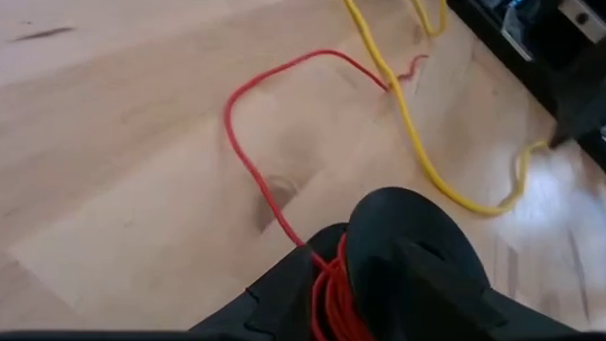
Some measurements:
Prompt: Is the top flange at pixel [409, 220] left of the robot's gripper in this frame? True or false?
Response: False

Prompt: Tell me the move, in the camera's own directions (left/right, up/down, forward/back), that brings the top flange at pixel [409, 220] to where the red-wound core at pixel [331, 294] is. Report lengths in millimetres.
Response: Left by 26 mm, down by 22 mm, back by 10 mm

